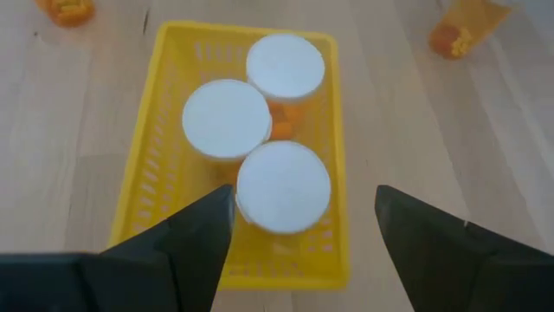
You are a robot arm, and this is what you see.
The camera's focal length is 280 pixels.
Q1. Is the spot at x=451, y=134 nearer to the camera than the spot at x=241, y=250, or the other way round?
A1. spot at x=241, y=250

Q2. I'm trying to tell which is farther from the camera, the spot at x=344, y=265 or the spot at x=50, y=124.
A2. spot at x=50, y=124

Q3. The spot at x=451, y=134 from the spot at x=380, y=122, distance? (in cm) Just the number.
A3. 6.0

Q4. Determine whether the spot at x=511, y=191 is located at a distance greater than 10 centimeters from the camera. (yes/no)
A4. Yes

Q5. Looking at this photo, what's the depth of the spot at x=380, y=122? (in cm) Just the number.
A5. 22.7

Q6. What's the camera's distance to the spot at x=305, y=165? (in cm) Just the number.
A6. 13.8

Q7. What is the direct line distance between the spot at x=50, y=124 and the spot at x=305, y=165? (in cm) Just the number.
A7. 19.0

